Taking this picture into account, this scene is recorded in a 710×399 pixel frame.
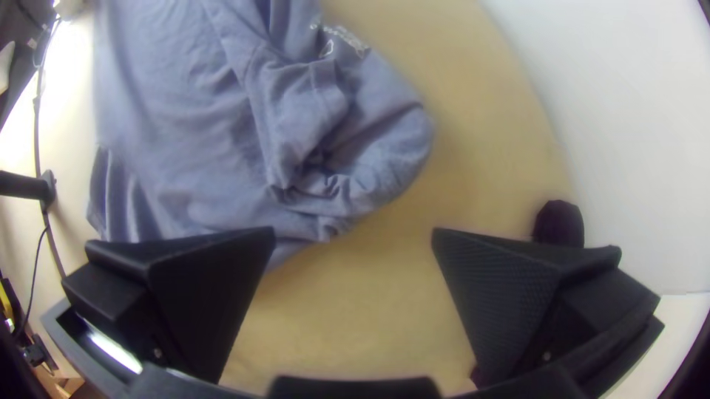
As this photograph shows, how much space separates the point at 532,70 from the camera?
0.465 meters

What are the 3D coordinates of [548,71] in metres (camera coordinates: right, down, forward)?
(0.443, -0.226, 0.427)

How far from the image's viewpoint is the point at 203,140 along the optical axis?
208mm

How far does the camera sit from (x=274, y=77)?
7.84 inches

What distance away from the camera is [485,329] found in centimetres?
6.3

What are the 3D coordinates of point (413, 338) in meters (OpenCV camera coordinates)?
(0.064, 0.189, 0.234)

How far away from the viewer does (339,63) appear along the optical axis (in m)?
0.223

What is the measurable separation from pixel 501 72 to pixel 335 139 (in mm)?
298

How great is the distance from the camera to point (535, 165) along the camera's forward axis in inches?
12.56

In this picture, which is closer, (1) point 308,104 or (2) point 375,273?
(1) point 308,104

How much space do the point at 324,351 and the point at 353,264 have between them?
101mm

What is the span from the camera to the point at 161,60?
203mm

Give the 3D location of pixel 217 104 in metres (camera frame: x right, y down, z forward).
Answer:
(-0.132, -0.062, 0.212)

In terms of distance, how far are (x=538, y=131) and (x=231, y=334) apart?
45.1 cm

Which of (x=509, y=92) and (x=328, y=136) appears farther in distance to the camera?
(x=509, y=92)

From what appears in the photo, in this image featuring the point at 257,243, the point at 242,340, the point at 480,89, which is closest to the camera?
the point at 257,243

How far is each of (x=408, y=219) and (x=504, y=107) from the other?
0.736ft

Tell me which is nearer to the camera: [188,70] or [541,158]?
[188,70]

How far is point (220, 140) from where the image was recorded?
20.9 centimetres

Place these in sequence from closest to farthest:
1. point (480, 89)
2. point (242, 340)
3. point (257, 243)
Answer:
point (257, 243) → point (242, 340) → point (480, 89)

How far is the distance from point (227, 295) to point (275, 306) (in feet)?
0.554

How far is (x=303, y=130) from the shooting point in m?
0.188

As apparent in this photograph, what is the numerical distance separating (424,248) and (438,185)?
0.227ft
